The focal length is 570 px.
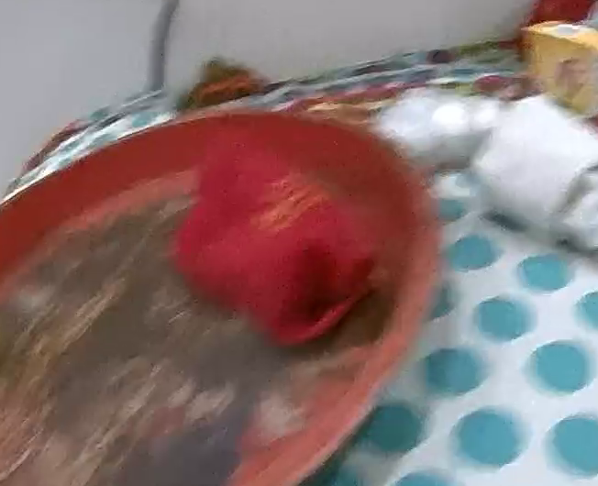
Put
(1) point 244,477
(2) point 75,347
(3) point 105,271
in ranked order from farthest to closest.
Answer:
(3) point 105,271 > (2) point 75,347 > (1) point 244,477

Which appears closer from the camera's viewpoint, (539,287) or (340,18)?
(539,287)

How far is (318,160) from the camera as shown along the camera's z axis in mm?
331

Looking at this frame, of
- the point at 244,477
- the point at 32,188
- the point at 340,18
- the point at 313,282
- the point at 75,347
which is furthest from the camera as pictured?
the point at 340,18

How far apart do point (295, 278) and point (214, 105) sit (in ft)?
1.076

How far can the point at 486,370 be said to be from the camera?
0.194m

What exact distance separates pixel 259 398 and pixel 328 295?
1.89 inches

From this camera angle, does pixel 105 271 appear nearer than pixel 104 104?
Yes

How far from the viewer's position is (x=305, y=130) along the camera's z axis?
332mm

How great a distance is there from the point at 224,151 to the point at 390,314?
109mm

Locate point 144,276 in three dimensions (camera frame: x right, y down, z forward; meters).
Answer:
(-0.086, 0.016, 0.304)

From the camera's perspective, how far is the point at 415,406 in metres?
0.190

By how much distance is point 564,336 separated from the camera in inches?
7.76

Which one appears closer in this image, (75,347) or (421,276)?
(421,276)

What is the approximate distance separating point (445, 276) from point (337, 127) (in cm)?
11.3

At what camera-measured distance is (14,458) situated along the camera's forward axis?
0.220m

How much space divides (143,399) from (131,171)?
207mm

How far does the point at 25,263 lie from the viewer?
0.361 meters

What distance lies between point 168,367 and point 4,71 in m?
0.433

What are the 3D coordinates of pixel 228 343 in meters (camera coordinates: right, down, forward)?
(-0.031, 0.043, 0.241)

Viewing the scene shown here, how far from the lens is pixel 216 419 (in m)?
0.209

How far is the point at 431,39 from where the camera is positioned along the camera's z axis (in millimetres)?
475

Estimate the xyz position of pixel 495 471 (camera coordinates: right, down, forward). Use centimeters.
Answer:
(6.2, 7.2, 16.0)
